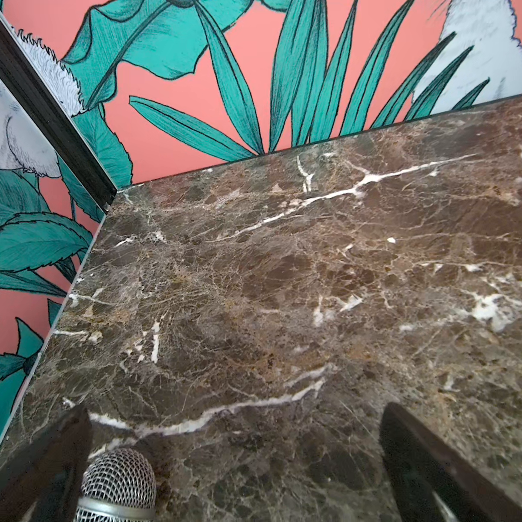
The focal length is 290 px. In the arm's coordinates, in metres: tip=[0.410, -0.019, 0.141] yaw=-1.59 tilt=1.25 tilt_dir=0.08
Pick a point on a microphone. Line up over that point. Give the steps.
Microphone: at (119, 479)
Going straight down, the gripper lands at: (291, 487)
Error right in the picture: about -0.094 m
Error up in the picture: about 0.002 m
Picture right, in the arm's axes = (cos(yaw), sin(yaw)) = (cos(-1.59), sin(-1.59)) = (-0.019, -1.000)
Picture up, in the arm's axes = (-sin(yaw), cos(yaw)) = (1.000, -0.019)
Move = error right * picture right + error up * picture up = -0.094 * (-0.019, -1.000) + 0.002 * (1.000, -0.019) = (0.004, 0.094) m
Target = tip + move = (0.410, -0.019) + (0.004, 0.094) = (0.414, 0.075) m
Length of the move = sqrt(0.004^2 + 0.094^2) = 0.094 m
Lined up before the move (within 0.02 m)? 0.094 >= 0.02, so no
